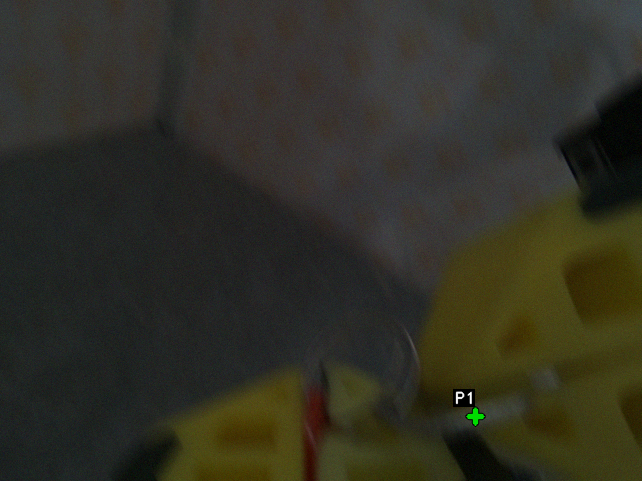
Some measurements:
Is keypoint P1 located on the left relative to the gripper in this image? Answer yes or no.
no

